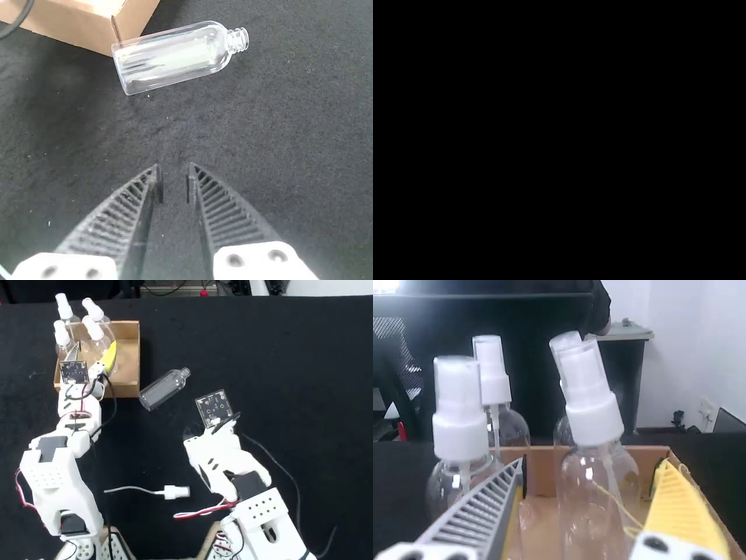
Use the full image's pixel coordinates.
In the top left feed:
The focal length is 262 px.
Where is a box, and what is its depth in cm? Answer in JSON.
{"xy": [76, 20], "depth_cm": 21.7}
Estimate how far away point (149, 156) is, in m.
0.209
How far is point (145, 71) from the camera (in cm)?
20.9
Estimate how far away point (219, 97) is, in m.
0.229
